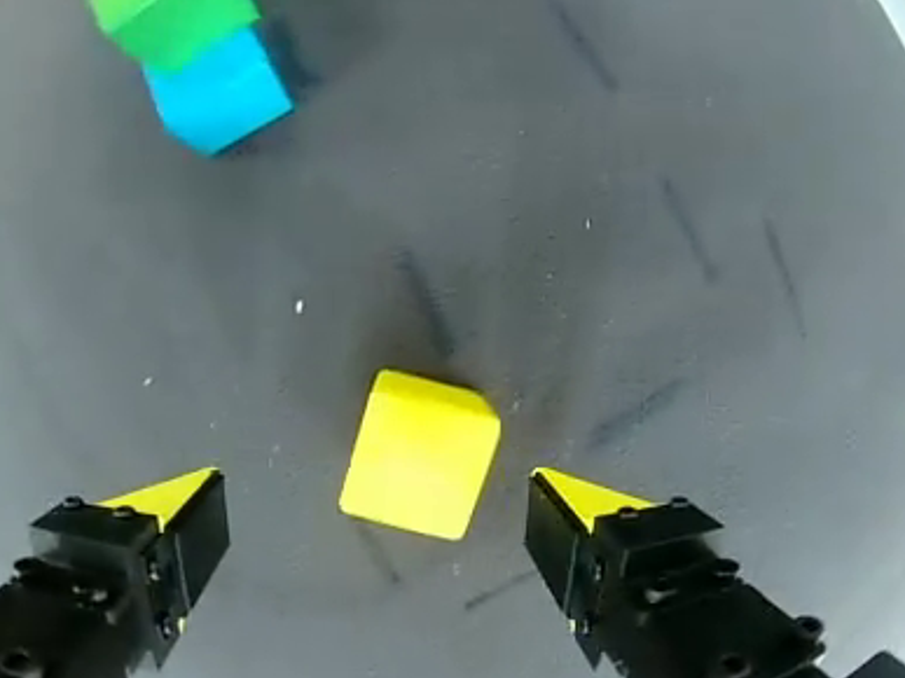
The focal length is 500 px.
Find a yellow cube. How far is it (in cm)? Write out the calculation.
Pixel: (429, 436)
Edge pixels: (359, 438), (485, 475)
Size in the image = sqrt((485 - 359)^2 + (475 - 438)^2) = 131 px
Actual size: about 2.9 cm
Distance from the camera = focal length * actual size / size in the image = 500 * 2.9 / 131 = 11.1 cm
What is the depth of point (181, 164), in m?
0.138
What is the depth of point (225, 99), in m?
0.112
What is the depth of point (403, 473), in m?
0.105
